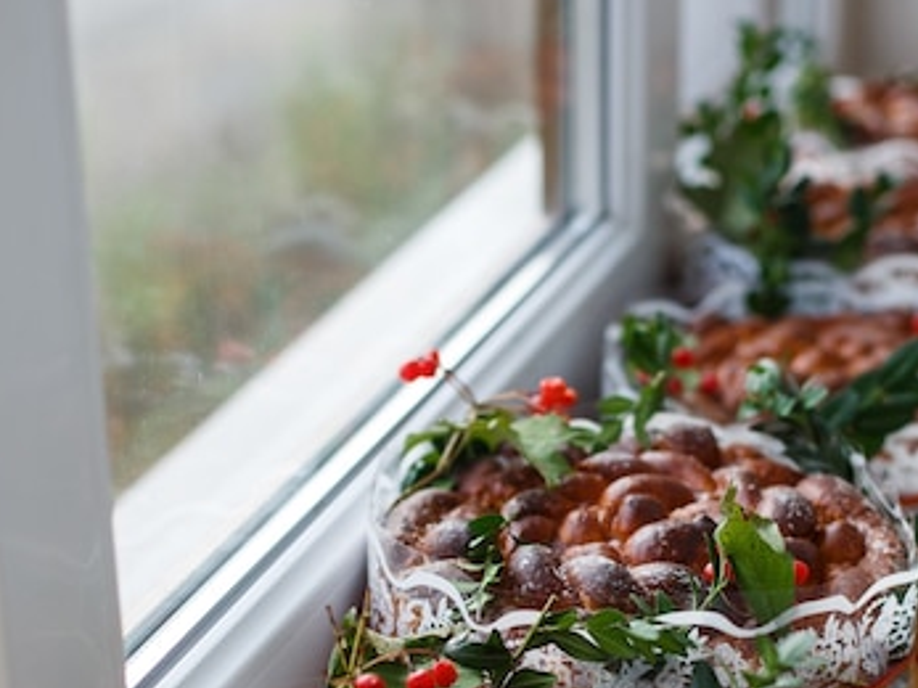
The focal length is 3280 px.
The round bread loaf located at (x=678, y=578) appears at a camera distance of 4 ft.
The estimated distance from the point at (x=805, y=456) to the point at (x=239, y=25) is 1 ft.
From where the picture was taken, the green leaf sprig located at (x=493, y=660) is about 4 ft away.
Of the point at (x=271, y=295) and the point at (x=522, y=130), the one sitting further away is the point at (x=522, y=130).
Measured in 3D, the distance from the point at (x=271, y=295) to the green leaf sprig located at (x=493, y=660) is 1 ft.
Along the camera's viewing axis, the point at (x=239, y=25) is 5 ft out.
